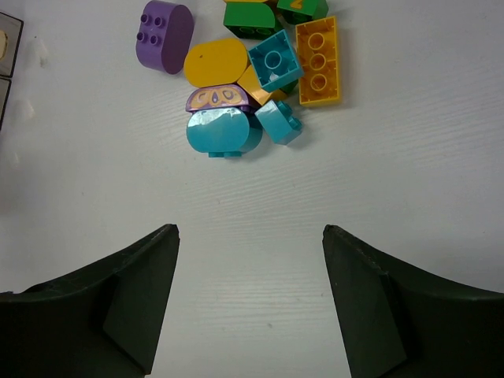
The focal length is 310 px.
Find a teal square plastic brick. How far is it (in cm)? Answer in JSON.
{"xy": [273, 58], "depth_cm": 22.7}
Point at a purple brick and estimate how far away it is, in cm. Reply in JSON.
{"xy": [167, 23], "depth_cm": 27.2}
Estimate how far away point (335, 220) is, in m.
0.27
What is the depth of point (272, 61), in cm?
22.8
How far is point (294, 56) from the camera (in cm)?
21.4
